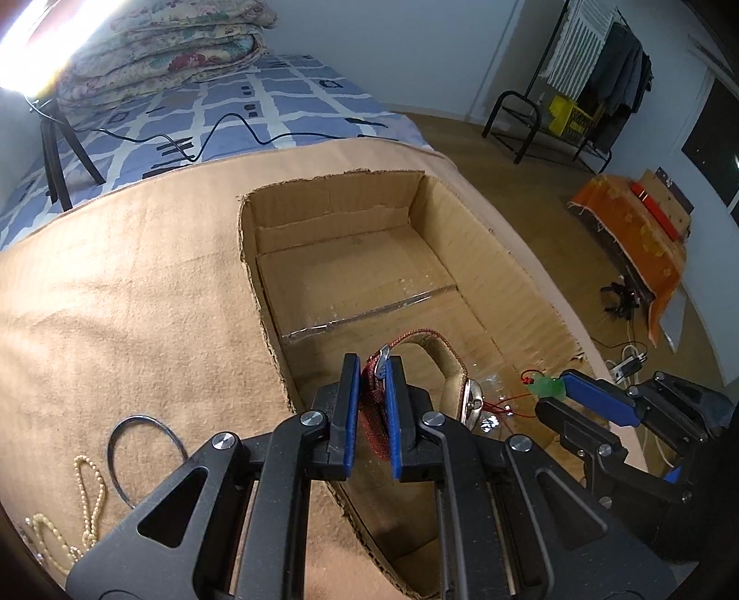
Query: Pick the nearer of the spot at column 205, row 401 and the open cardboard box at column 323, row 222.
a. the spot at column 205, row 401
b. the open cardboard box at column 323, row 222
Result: a
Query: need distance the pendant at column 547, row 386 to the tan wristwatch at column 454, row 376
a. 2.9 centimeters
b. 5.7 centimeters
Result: b
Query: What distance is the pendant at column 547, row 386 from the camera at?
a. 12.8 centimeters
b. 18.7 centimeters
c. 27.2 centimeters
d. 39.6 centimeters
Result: a
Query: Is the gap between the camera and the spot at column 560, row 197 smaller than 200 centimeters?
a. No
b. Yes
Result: b
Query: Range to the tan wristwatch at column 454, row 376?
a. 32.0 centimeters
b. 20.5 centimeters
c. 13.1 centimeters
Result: c
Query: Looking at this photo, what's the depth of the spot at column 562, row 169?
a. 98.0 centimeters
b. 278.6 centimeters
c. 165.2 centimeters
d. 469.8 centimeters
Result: c
